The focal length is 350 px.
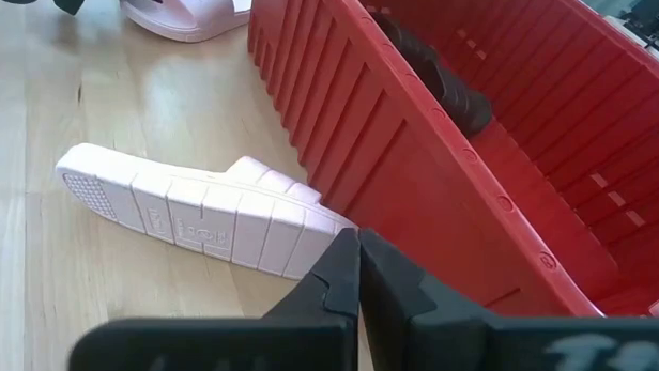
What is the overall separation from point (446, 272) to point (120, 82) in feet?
1.317

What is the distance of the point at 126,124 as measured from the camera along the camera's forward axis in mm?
366

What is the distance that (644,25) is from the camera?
8.427ft

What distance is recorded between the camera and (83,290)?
0.260m

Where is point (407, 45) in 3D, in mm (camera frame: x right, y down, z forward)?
(127, -229, 561)

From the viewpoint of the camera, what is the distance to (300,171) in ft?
1.361

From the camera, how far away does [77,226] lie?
28.6cm

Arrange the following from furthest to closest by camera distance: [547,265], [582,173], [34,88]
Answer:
[582,173]
[34,88]
[547,265]

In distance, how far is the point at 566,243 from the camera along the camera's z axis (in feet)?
1.593

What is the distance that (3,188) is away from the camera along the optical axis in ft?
0.927

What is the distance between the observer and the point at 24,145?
12.20 inches

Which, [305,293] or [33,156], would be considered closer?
[305,293]

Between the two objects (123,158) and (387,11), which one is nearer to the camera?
(123,158)

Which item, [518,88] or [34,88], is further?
[518,88]

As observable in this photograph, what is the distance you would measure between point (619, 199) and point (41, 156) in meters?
0.686

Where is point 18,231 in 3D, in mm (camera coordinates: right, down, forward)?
(-242, 36, 268)

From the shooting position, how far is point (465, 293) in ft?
0.705

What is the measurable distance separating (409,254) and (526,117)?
1.444 ft

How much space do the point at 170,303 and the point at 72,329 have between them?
0.065 m

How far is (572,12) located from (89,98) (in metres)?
0.639

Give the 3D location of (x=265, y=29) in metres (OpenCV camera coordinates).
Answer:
(-0.082, -0.202, 0.446)

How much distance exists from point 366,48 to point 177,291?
0.242 m

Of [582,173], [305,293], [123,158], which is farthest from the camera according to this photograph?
[582,173]
